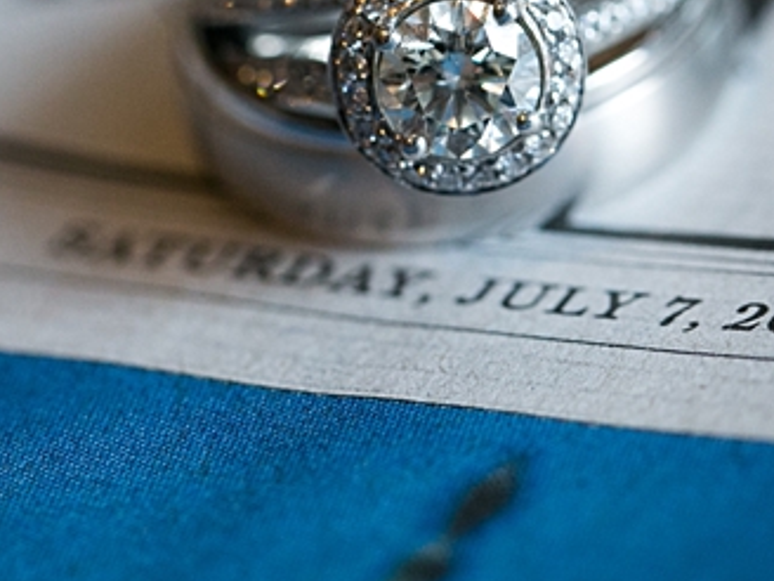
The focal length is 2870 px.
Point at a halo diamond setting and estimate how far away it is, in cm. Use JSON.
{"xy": [458, 69], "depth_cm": 10.7}
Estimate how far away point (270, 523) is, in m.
0.103
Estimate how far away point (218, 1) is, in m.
0.114
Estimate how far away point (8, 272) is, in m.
0.115
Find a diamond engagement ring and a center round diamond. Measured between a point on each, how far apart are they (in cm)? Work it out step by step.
Diamond engagement ring: at (451, 50), depth ≈ 10.7 cm
Center round diamond: at (458, 79), depth ≈ 10.7 cm
Offset in the image plane ≈ 0.1 cm
Depth offset = 10.7 - 10.7 = 0.0 cm
Distance = √(offset in the image plane² + depth offset²) = √(0.1² + 0.0²) = 0.1 cm
